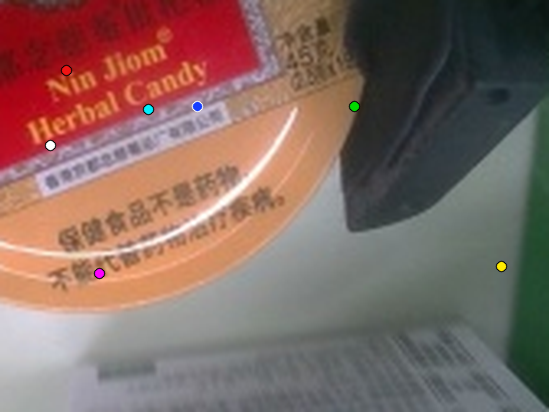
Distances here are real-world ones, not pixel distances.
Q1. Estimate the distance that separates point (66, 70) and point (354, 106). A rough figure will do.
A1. It comes to 3 centimetres.

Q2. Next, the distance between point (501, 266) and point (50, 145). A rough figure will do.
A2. ~10 centimetres

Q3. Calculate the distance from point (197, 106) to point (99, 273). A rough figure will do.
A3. Estimated: 2 centimetres.

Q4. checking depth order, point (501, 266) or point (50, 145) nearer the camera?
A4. Pretty sure it's point (50, 145).

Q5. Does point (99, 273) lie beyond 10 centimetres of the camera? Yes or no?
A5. no

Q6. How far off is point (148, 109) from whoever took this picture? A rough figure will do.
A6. Somewhere near 7 centimetres.

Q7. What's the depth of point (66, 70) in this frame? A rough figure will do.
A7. Somewhere near 7 centimetres.

